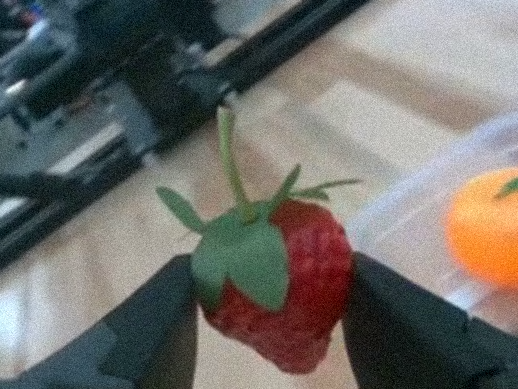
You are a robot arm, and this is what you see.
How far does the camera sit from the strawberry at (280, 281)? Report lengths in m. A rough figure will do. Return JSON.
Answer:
{"estimate_m": 0.09}
